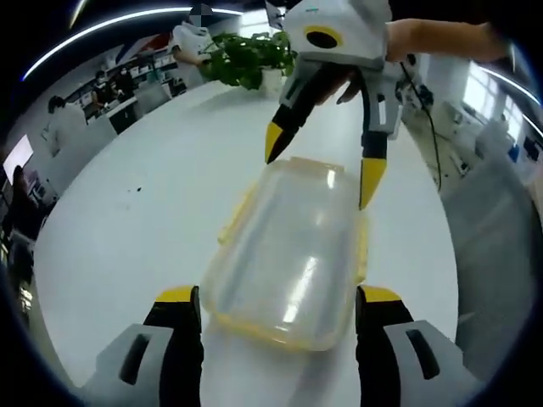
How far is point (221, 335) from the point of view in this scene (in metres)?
0.144

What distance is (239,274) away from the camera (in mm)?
185

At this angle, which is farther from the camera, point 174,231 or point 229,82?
point 229,82

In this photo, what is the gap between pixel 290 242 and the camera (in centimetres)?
21.2

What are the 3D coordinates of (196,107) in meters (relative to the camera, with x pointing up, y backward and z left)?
(0.396, -0.607, 0.331)

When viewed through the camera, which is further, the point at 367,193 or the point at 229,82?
the point at 229,82

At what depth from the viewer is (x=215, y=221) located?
239 mm

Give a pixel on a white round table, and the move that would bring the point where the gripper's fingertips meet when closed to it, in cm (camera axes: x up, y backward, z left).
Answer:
(144,203), offset (5.1, -14.3, 24.3)

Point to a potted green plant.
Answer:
(246, 58)

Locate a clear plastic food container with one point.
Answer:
(289, 250)

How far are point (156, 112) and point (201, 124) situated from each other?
1.647 ft

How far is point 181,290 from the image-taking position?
89 mm

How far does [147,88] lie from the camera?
1415mm

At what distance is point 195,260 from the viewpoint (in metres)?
0.201

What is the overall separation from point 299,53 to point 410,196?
284mm

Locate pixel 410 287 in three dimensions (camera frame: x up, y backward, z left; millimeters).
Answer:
(-105, -161, -166)

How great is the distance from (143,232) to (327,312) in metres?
0.280

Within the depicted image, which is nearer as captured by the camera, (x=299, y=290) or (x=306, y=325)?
(x=306, y=325)

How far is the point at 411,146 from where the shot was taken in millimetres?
374

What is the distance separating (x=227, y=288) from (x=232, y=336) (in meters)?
0.054
